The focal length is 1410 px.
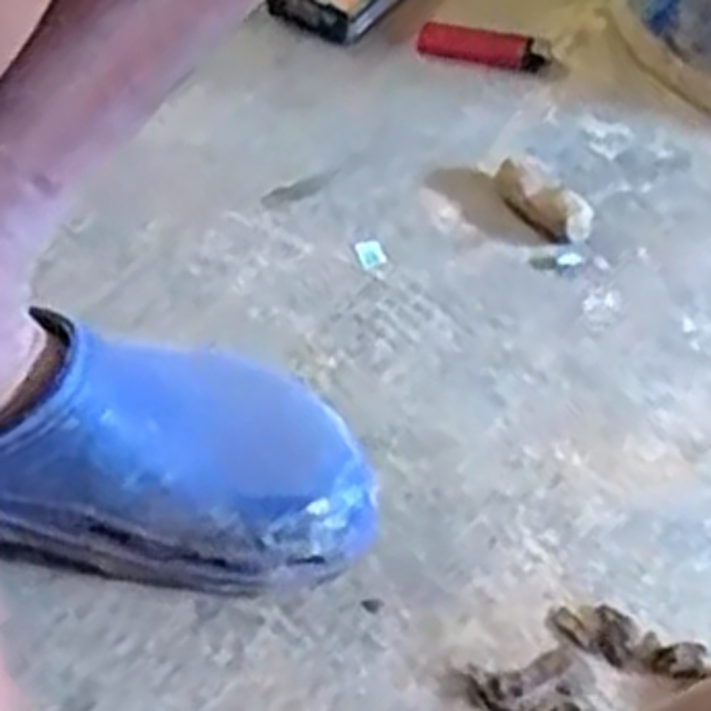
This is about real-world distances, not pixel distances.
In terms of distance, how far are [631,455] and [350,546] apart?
15.4 centimetres

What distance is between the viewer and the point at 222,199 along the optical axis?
0.76 m

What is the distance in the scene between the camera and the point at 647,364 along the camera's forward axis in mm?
694

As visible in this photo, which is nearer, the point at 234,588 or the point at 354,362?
the point at 234,588

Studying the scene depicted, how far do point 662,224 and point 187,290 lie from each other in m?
0.26

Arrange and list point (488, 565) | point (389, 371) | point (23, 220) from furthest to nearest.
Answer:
point (389, 371), point (488, 565), point (23, 220)

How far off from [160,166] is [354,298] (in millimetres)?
146

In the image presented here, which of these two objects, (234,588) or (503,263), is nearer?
(234,588)

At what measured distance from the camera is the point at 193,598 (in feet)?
1.94

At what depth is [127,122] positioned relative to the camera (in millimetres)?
554

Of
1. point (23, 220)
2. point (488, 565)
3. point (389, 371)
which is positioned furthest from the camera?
point (389, 371)

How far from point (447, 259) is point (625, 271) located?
0.305 ft

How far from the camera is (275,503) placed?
568mm

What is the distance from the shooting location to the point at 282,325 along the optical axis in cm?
70.4

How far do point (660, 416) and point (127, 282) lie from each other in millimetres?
273

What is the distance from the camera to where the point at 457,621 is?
594 millimetres

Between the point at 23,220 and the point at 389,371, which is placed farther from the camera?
the point at 389,371

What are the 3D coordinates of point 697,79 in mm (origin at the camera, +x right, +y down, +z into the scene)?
(199, -160, 816)

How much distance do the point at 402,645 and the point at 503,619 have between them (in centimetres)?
4.6

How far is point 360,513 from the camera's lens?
0.57 m

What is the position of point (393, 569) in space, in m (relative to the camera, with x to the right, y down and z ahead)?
(0.017, 0.093, 0.609)

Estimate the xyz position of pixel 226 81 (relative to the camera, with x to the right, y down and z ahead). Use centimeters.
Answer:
(-7.6, -16.1, 83.4)

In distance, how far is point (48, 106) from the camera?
0.51 metres
